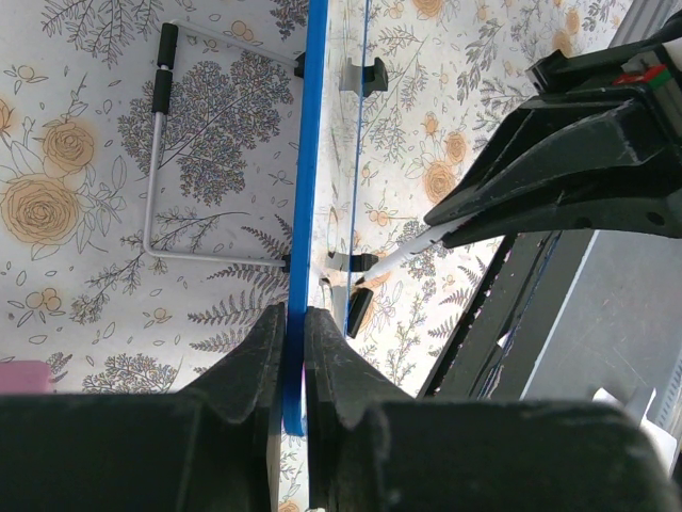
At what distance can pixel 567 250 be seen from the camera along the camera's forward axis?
22.31 inches

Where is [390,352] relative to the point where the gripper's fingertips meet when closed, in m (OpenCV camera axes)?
(0.057, 0.065, 0.261)

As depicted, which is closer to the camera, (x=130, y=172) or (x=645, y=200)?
(x=645, y=200)

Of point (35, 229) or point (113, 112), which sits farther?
point (113, 112)

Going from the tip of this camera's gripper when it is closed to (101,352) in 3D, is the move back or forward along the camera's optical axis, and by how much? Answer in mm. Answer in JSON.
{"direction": "forward", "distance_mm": 121}

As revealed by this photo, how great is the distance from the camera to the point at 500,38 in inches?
19.00

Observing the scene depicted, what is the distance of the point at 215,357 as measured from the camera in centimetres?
31.4

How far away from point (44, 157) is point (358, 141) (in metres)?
0.224

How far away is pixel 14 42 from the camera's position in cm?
23.7

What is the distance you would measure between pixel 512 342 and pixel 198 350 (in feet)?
1.149

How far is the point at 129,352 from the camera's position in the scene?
0.917 feet

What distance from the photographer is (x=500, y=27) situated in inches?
18.97

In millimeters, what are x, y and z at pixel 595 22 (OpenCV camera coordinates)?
(312, -287, 586)

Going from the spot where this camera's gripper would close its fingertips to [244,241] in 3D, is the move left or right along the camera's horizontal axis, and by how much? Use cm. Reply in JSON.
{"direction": "left", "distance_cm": 5.6}

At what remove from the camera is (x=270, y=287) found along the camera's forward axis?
0.336 meters

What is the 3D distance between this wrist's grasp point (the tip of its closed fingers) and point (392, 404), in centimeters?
11.6

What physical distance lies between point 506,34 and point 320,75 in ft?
1.417

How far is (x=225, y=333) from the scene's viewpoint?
31.7 cm

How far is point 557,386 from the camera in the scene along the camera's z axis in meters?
0.567

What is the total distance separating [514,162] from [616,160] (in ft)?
0.152

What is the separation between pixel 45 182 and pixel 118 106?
0.064 meters

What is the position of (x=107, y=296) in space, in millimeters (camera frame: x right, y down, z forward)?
(-144, 25, 270)

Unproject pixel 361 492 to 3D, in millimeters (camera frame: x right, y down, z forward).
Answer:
(2, 18, 35)

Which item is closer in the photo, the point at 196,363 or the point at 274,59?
the point at 196,363

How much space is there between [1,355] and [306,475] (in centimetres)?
23.5

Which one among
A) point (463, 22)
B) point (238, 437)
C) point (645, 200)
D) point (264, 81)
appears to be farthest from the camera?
point (463, 22)

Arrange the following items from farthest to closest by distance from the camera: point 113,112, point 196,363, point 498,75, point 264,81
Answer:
point 498,75
point 264,81
point 196,363
point 113,112
